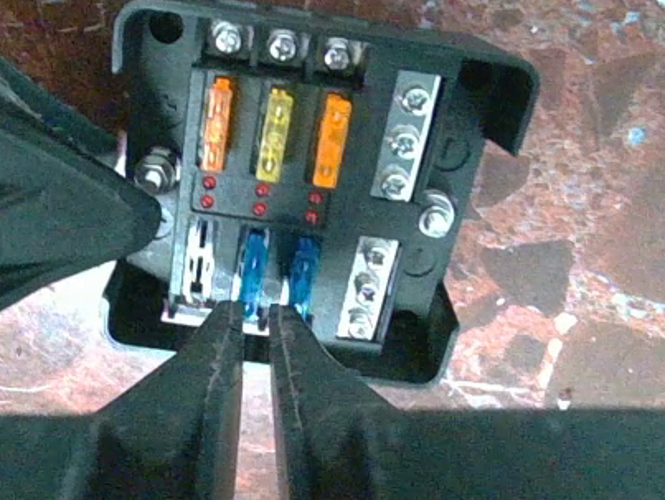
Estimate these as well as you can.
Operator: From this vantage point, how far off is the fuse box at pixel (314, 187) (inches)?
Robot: 5.9 inches
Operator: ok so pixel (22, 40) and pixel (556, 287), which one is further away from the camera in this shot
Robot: pixel (556, 287)
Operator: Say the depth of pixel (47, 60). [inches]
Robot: 6.1 inches
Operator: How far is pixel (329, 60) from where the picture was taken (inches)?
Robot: 5.6 inches
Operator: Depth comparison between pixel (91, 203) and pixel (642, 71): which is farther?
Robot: pixel (642, 71)
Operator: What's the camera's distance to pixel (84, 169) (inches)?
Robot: 4.8 inches
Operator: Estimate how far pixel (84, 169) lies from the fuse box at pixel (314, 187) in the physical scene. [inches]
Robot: 2.0 inches
